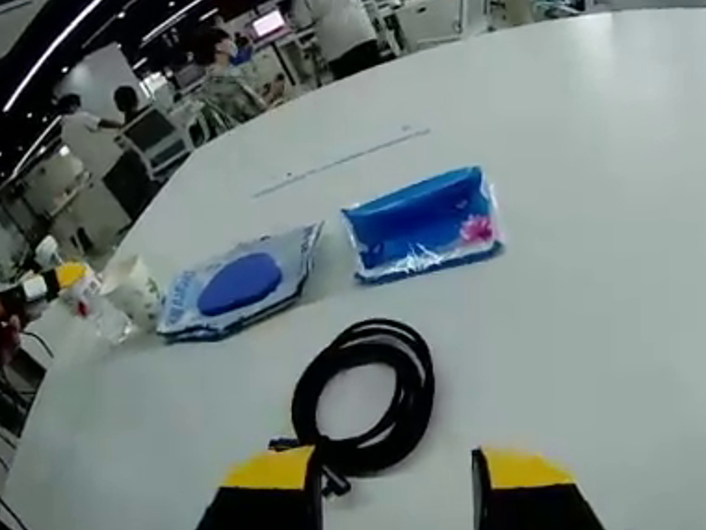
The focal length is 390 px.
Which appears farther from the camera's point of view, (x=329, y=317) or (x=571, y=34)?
(x=571, y=34)

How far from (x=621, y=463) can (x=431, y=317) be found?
6.65 inches

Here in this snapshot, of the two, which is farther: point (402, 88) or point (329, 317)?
point (402, 88)

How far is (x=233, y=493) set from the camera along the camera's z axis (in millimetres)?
79

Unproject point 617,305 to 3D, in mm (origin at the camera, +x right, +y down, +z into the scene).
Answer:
(174, 25, 216)

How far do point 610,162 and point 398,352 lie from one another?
0.286 meters

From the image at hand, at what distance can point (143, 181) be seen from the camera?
3.241 m

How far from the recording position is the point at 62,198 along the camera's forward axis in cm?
416.1

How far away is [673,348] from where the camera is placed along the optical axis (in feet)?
0.573

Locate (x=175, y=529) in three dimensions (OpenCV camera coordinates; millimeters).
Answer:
(-143, 197, 229)

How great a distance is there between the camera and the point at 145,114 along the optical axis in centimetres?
251.2

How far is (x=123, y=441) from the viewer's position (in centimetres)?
32.6

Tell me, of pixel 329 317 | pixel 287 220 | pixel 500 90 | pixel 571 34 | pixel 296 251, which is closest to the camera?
pixel 329 317

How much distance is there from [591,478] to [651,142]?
1.173 feet

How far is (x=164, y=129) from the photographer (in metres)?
2.630

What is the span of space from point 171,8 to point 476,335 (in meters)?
6.209

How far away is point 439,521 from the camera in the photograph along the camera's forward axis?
0.173 m

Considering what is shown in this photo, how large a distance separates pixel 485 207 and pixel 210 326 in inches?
11.48

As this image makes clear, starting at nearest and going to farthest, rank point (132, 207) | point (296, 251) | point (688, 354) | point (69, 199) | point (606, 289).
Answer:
point (688, 354) < point (606, 289) < point (296, 251) < point (132, 207) < point (69, 199)

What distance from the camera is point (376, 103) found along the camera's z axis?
2.431 feet

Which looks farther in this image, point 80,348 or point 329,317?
point 80,348

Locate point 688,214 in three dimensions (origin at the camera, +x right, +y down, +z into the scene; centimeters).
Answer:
(27.3, -4.6, 23.5)

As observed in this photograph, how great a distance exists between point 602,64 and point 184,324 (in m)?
0.748
